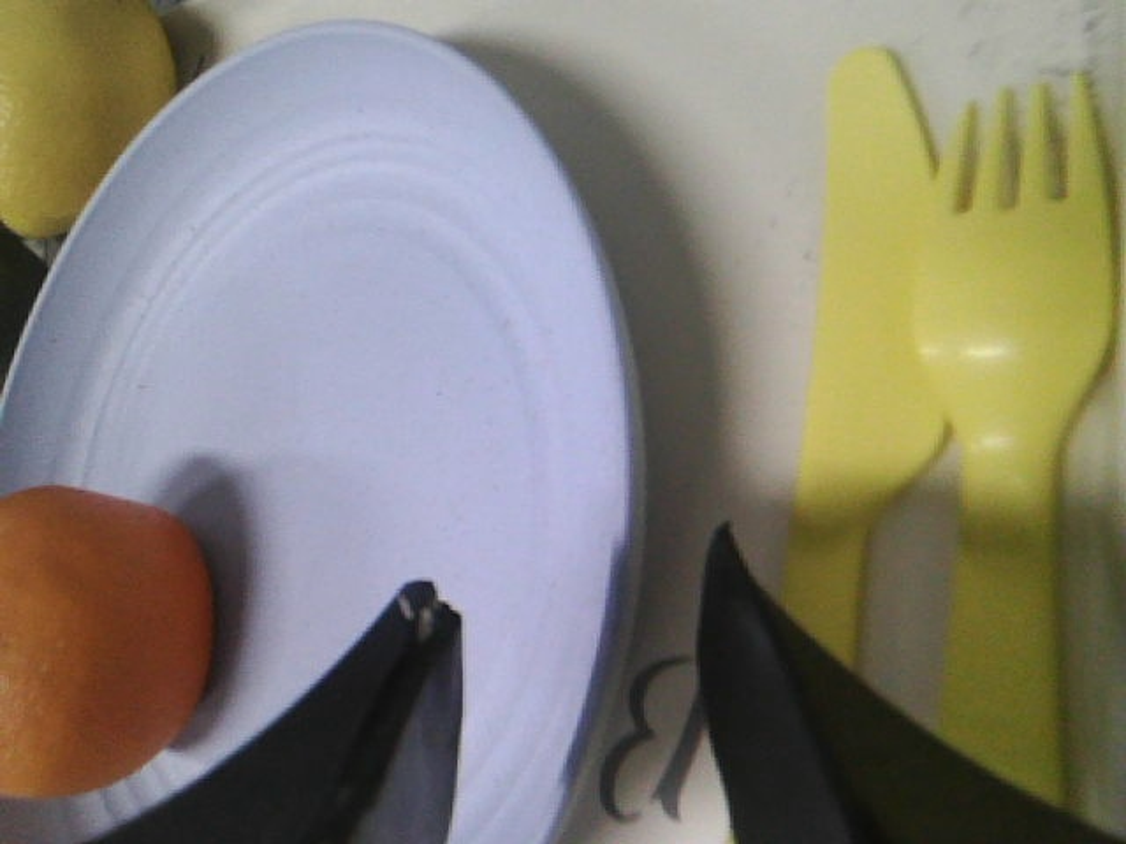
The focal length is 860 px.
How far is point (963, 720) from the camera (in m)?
0.12
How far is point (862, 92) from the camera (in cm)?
14.7
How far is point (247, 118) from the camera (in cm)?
22.9
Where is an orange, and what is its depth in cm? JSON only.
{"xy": [108, 623], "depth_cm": 18.6}
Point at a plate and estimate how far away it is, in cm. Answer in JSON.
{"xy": [326, 334], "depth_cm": 22.3}
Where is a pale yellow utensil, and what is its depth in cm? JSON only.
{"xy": [1014, 299], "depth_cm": 12.4}
